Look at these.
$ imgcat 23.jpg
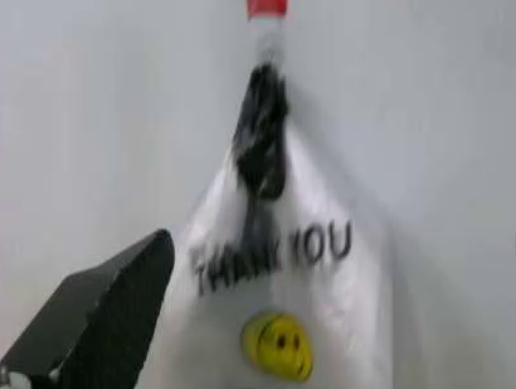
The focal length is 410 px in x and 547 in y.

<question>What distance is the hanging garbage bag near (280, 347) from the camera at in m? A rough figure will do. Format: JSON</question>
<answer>{"answer_m": 0.49}</answer>
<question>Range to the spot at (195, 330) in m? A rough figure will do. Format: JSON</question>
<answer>{"answer_m": 0.53}</answer>
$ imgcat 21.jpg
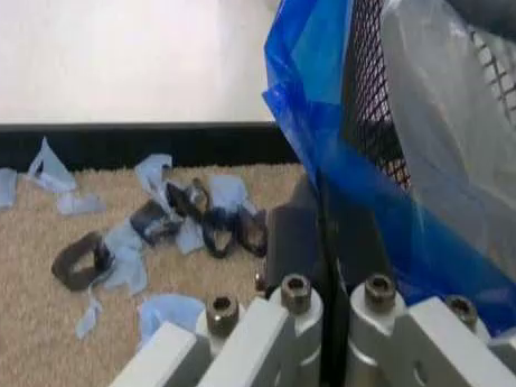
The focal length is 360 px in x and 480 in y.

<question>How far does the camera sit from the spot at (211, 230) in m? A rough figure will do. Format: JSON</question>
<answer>{"answer_m": 0.43}</answer>
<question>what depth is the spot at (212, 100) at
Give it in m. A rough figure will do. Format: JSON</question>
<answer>{"answer_m": 0.49}</answer>
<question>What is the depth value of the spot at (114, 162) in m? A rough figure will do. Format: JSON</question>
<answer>{"answer_m": 0.49}</answer>
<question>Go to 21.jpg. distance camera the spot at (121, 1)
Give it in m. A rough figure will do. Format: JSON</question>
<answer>{"answer_m": 0.41}</answer>
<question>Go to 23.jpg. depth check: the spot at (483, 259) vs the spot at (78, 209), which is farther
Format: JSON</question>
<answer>{"answer": "spot at (78, 209)"}</answer>
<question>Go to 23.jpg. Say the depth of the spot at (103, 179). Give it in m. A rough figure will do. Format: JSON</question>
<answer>{"answer_m": 0.70}</answer>
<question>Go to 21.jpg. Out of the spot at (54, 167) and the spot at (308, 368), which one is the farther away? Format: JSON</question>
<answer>{"answer": "spot at (54, 167)"}</answer>
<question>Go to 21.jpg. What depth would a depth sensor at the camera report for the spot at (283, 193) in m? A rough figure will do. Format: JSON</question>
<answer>{"answer_m": 0.49}</answer>
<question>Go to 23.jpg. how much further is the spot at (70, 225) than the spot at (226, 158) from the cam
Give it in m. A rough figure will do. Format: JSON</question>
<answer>{"answer_m": 0.23}</answer>
